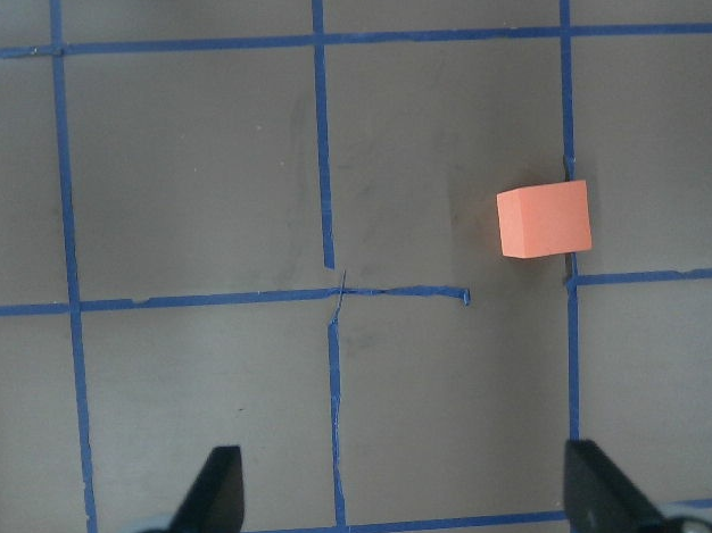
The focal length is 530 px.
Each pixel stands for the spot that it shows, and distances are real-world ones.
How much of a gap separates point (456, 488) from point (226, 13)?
1.664 ft

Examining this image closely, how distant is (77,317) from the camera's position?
0.50 meters

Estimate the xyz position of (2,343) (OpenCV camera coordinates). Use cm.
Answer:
(-33.6, 7.4, 50.2)

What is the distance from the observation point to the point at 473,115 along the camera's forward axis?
0.50 m

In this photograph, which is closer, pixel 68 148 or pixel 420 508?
pixel 68 148

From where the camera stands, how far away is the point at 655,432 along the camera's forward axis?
52.8cm

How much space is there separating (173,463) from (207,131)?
1.055 feet

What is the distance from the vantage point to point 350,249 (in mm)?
507

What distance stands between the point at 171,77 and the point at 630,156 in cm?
44.3

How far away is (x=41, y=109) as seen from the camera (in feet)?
1.60

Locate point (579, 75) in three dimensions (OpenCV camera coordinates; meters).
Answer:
(0.213, -0.183, 0.502)

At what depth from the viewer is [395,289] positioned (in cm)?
51.0

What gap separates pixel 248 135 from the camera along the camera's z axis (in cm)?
49.6

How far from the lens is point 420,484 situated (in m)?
0.52

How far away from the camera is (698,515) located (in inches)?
21.05

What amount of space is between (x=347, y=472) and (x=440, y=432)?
0.10 m

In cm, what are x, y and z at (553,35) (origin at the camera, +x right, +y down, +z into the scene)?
(18.7, -21.9, 49.8)

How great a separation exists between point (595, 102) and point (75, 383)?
56.7 cm

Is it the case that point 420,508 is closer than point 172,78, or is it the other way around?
point 172,78

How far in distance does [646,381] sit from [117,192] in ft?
1.79
